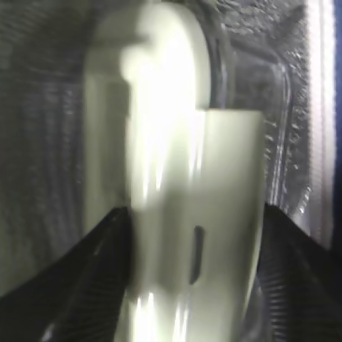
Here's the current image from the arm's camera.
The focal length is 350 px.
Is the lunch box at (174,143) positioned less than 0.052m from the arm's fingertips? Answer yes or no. Yes.
